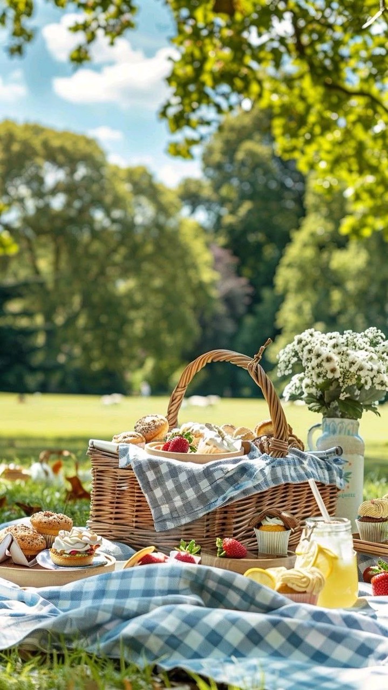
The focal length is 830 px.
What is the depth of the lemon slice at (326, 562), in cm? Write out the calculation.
Opposite edges: (334, 554), (324, 580)
Actual size: about 7.6 cm
Size in pixels = sqrt((334 - 324)^2 + (580 - 554)^2) = 28 px
Distance = focal length * actual size / size in pixels = 830 * 7.6 / 28 = 225.3 cm
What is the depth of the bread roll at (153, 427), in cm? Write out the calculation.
Opposite edges: (133, 429), (168, 429)
Actual size: about 13.5 cm
Size in pixels = 168 - 133 = 35 px
Distance = focal length * actual size / size in pixels = 830 * 13.5 / 35 = 320.1 cm
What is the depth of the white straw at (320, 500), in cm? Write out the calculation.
Opposite edges: (310, 478), (328, 522)
Actual size: about 13.4 cm
Size in pixels = sqrt((328 - 310)^2 + (522 - 478)^2) = 48 px
Distance = focal length * actual size / size in pixels = 830 * 13.4 / 48 = 231.7 cm
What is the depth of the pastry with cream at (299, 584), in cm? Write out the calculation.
Opposite edges: (275, 586), (323, 586)
Actual size: about 13.0 cm
Size in pixels = 323 - 275 = 48 px
Distance = focal length * actual size / size in pixels = 830 * 13.0 / 48 = 224.8 cm
